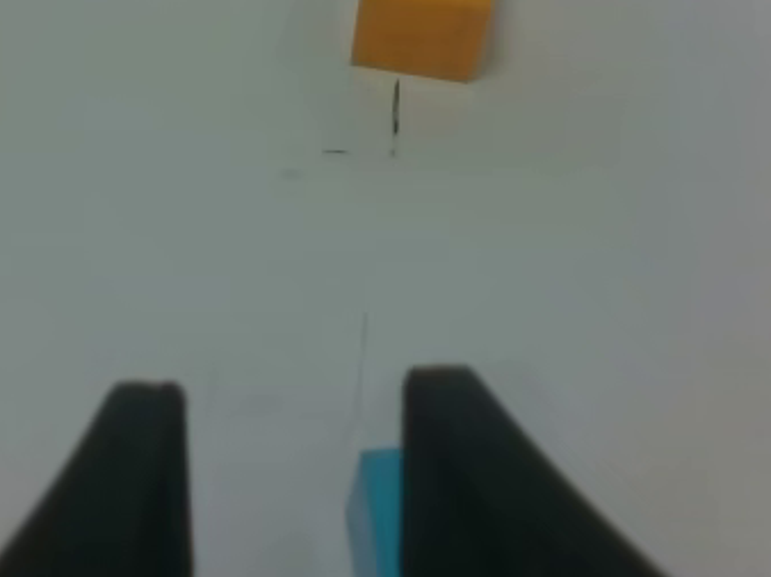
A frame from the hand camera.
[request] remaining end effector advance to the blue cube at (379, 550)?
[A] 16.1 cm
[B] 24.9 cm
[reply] [A]
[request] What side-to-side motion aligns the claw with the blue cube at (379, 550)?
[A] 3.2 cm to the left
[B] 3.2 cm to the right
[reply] [B]
